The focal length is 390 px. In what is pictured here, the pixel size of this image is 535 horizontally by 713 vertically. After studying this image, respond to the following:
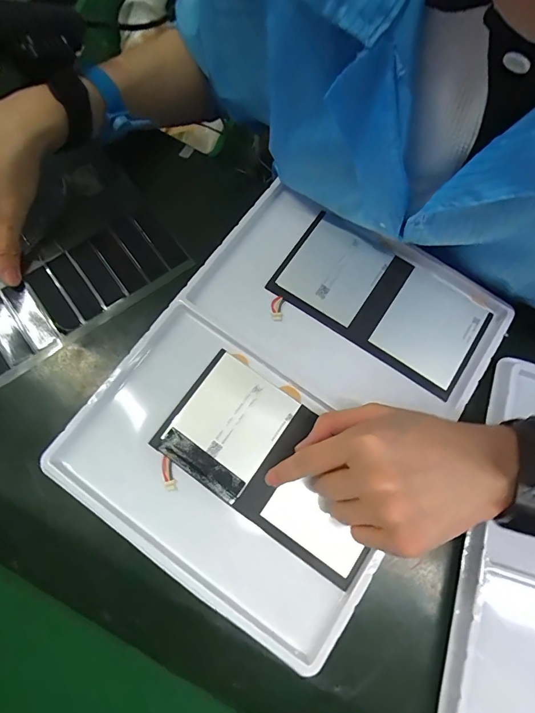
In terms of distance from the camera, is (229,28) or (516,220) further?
(229,28)

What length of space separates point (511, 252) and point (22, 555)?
1.366 ft

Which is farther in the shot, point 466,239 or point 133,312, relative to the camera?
point 133,312

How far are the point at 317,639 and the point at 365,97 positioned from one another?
338 mm

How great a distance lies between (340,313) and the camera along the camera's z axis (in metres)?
0.331

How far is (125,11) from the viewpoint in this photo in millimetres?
676

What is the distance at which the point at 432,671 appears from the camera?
0.277 meters

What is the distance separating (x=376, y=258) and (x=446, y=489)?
204 millimetres

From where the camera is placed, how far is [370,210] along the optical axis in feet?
0.959

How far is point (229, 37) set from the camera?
274mm

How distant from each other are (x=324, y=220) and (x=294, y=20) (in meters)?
0.154

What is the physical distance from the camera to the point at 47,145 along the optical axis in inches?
12.35

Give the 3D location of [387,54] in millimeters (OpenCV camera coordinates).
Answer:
(62, -156, 202)

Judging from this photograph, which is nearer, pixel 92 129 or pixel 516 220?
pixel 516 220

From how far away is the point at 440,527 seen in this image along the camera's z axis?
0.714 feet

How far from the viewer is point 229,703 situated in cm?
27.1

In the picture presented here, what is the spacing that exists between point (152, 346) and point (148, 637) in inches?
8.22

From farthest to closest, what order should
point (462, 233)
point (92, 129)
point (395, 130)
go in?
point (92, 129)
point (462, 233)
point (395, 130)

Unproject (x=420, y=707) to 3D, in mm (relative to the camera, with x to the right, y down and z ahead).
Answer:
(106, 242, 270)

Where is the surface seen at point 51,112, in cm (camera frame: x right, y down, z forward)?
(-17.1, -19.3, 31.0)

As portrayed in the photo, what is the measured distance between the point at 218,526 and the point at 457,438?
0.568 ft

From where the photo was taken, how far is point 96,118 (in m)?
0.338

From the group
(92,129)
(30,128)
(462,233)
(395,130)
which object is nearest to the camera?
(395,130)
